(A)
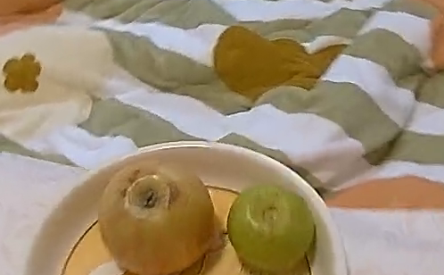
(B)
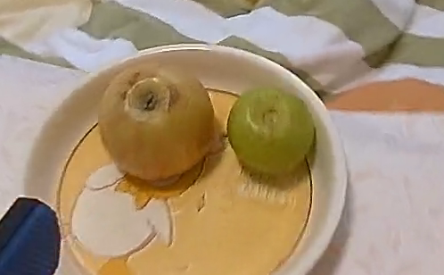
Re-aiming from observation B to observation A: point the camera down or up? Up
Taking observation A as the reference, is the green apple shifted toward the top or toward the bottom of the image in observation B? Toward the top
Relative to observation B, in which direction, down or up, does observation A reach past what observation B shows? Up
